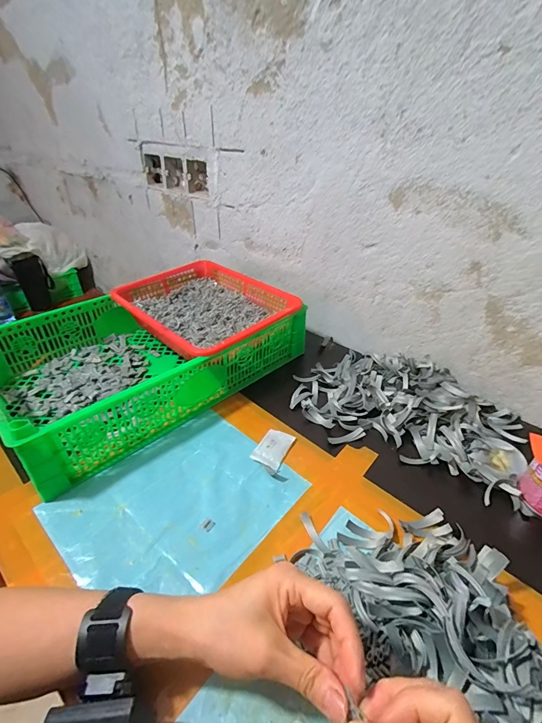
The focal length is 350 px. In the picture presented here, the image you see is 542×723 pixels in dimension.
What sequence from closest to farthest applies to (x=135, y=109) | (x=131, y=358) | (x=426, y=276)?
(x=426, y=276)
(x=131, y=358)
(x=135, y=109)

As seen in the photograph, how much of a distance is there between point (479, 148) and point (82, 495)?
647 mm

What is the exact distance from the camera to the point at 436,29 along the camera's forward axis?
0.421 meters

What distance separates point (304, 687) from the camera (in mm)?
221

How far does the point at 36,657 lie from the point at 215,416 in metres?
0.321

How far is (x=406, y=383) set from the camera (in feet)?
1.784

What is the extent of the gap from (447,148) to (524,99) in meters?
0.086

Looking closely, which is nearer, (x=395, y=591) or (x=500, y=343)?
(x=395, y=591)

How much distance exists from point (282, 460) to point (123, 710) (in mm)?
275

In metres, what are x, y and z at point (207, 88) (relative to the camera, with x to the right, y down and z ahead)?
(-0.123, -0.523, 0.675)

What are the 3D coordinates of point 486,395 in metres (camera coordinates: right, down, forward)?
(0.347, 0.055, 0.566)

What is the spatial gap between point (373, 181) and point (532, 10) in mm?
228

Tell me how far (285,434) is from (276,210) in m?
0.443

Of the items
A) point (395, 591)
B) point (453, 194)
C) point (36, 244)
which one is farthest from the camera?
point (36, 244)

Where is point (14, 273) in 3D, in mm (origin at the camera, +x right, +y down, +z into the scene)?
(-823, -281, 1130)

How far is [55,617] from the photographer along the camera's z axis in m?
0.265

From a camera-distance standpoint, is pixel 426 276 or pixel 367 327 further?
pixel 367 327

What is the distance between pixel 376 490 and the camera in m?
0.436

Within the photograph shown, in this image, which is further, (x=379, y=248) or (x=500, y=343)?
(x=379, y=248)

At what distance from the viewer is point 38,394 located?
535 millimetres

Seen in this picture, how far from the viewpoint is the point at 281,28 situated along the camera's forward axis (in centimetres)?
54.2

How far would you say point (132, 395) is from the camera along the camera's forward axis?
0.435m

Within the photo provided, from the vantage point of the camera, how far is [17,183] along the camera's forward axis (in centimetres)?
144.9
